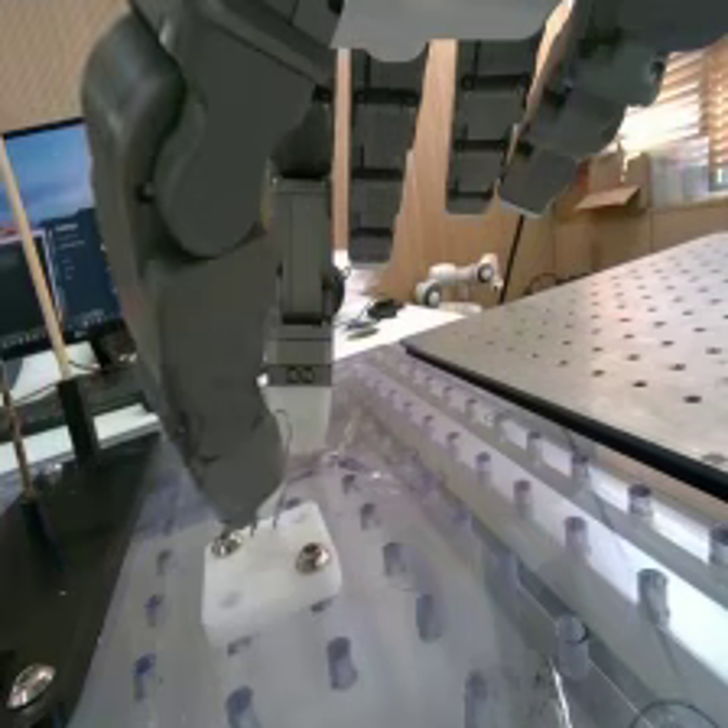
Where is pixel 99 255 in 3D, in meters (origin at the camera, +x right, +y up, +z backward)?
(-0.537, 0.161, -0.881)

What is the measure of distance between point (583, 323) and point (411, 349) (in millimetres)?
131

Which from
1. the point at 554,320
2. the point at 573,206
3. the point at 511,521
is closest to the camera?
the point at 511,521

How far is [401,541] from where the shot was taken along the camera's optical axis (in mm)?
147

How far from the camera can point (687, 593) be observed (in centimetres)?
10.7

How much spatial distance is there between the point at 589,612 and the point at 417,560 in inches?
1.90

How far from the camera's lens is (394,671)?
105 mm

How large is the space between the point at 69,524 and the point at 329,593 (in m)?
0.134

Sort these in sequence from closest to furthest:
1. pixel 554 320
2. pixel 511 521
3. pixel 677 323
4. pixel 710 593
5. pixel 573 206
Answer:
1. pixel 710 593
2. pixel 511 521
3. pixel 677 323
4. pixel 554 320
5. pixel 573 206

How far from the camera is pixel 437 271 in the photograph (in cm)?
266.1

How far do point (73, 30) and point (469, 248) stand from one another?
8.007ft

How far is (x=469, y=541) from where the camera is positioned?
0.139m

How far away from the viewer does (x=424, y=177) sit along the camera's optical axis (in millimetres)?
2784

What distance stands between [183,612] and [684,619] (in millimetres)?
135

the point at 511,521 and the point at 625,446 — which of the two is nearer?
the point at 511,521

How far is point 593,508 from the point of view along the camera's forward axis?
0.140 metres

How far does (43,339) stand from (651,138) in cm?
312.4

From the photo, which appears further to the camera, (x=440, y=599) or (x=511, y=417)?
(x=511, y=417)

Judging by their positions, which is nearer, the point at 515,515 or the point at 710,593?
the point at 710,593

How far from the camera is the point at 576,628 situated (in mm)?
102

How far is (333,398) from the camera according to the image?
0.291 metres

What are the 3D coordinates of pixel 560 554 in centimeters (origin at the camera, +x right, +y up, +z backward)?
(5.5, -4.1, -12.7)

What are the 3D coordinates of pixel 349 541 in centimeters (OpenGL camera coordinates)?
(-0.7, -4.6, -15.3)
